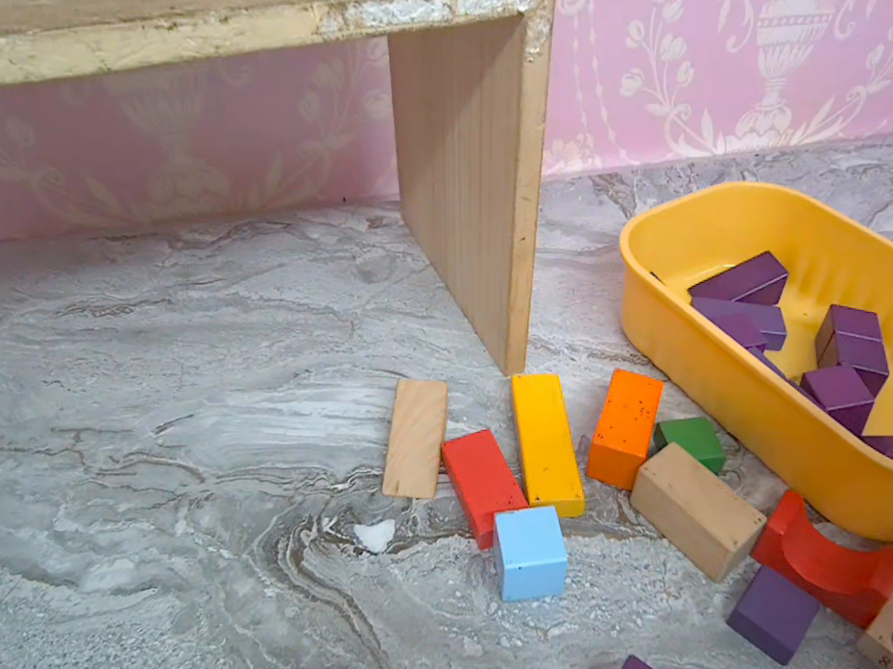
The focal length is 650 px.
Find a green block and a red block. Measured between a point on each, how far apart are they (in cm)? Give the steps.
Green block: at (690, 434), depth ≈ 37.1 cm
Red block: at (486, 486), depth ≈ 34.1 cm
Difference across the image ≈ 11.9 cm
Depth difference = 37.1 − 34.1 = 3.0 cm
Total distance = √(difference across the image² + depth difference²) = √(11.9² + 3.0²) = 12.3 cm
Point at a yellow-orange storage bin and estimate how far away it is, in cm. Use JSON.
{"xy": [690, 238], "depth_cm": 47.0}
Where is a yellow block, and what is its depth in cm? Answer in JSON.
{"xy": [549, 462], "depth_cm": 35.3}
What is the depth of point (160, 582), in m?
0.316
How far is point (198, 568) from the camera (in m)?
0.321
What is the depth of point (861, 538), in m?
0.344
